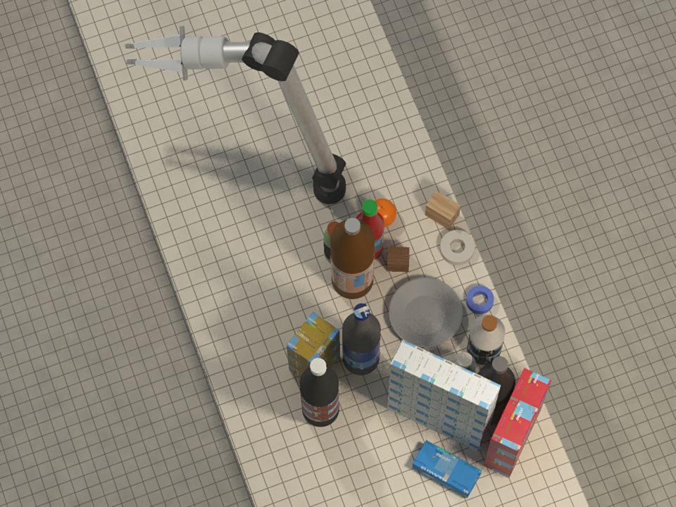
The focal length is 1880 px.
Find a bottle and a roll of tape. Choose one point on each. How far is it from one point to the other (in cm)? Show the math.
Bottle: at (352, 258), depth: about 367.3 cm
Roll of tape: at (455, 256), depth: about 390.4 cm
Difference across the image: about 21.7 cm
Depth difference = 390.4 - 367.3 = 23.1 cm
Total distance = sqrt(difference across the image^2 + depth difference^2) = sqrt(21.7^2 + 23.1^2) = 31.7 cm
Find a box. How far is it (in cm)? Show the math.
Location: (441, 395)
Edge pixels: (389, 371), (491, 419)
Span in pixels = sqrt((491 - 389)^2 + (419 - 371)^2) = 113 px
Physical span: about 21.2 cm
Distance = focal length * physical span / span in pixels = 1880 * 21.2 / 113 = 352.7 cm
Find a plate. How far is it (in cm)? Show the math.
Location: (425, 312)
Edge pixels: (389, 312), (462, 312)
Span in pixels = 462 - 389 = 73 px
Physical span: about 15.1 cm
Distance = focal length * physical span / span in pixels = 1880 * 15.1 / 73 = 388.9 cm
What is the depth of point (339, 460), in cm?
377.4
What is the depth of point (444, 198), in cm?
391.0
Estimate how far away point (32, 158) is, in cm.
470.1
